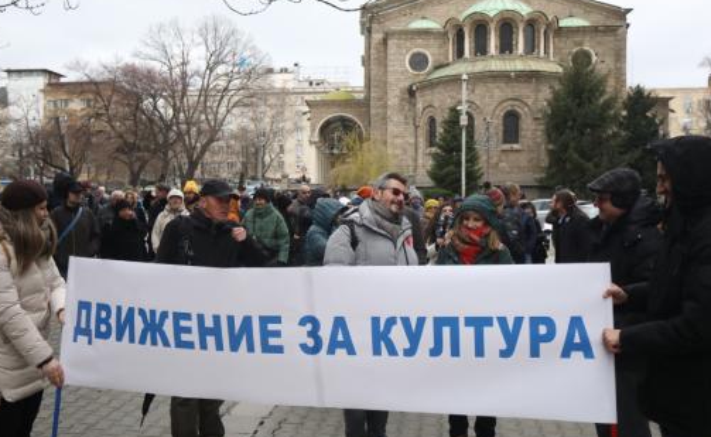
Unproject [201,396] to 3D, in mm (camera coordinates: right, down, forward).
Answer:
(-909, 1049, 4051)

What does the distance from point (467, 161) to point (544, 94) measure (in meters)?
7.69

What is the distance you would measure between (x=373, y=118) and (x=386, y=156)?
638 centimetres

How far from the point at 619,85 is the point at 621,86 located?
153 millimetres

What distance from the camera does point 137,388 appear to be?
13.5 feet

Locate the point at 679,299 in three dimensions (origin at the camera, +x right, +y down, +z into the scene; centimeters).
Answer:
(136, 34, 296)

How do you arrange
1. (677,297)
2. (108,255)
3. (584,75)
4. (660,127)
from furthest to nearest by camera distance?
(660,127), (584,75), (108,255), (677,297)

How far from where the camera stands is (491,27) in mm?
48656

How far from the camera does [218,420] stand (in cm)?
494

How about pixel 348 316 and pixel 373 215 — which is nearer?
pixel 348 316

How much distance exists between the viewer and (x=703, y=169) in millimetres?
2856

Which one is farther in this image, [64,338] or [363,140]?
[363,140]

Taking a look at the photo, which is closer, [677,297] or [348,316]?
[677,297]

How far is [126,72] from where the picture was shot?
44209mm

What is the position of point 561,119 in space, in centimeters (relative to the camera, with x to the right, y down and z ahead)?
(1307, -629, 4397)

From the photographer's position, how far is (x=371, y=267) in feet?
12.7

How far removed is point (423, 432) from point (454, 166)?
39268 mm

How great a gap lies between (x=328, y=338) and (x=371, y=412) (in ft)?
3.39

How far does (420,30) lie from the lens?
52.0 metres

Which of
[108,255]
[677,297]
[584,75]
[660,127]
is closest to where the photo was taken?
[677,297]

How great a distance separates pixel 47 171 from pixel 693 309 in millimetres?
70539

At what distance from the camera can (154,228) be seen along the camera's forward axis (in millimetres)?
11278

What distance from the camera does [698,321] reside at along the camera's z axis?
275 cm
